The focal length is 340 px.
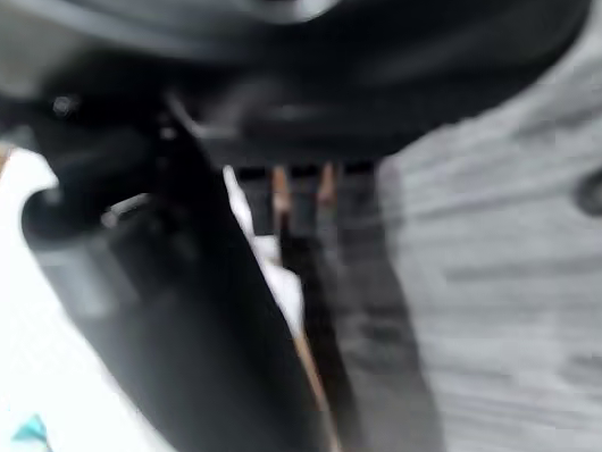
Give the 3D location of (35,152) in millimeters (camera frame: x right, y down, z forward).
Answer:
(-47, -13, 61)

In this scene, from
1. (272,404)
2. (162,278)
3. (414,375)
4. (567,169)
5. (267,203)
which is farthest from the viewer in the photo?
(414,375)

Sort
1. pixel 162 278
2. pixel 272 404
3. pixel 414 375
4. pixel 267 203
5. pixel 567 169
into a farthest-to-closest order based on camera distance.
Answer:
pixel 414 375
pixel 567 169
pixel 267 203
pixel 272 404
pixel 162 278

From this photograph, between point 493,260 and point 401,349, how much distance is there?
38.0cm

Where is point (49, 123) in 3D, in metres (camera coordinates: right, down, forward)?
(-0.044, -0.018, 0.060)

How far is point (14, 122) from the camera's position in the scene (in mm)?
59

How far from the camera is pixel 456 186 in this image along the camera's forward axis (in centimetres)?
68.2

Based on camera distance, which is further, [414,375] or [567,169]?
[414,375]

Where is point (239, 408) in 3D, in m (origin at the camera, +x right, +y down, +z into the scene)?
(-0.017, 0.049, 0.093)

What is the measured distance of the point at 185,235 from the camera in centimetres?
7.7

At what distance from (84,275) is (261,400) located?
5.9 centimetres

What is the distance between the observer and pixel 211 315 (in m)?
0.08

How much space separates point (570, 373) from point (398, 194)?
468mm

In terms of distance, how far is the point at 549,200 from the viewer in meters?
0.58

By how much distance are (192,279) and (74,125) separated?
0.04 metres

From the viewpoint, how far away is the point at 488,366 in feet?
2.48

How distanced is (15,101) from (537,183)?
0.70 meters

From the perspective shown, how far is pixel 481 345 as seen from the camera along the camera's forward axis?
75.3 centimetres

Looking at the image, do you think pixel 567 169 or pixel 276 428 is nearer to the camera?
pixel 276 428

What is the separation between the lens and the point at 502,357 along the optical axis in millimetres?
729

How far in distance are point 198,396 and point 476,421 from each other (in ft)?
3.16

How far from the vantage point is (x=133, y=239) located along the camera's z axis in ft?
0.23

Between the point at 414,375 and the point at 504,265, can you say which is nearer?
the point at 504,265
